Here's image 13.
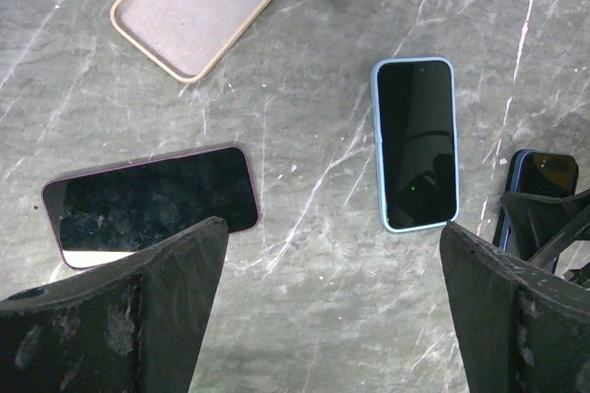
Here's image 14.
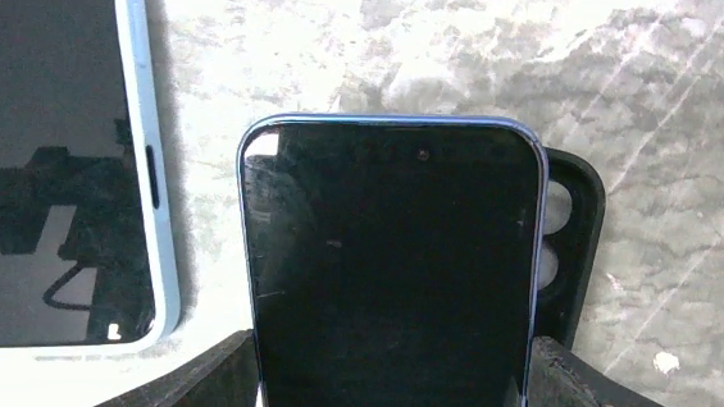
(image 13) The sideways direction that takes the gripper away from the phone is left.
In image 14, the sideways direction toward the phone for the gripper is left.
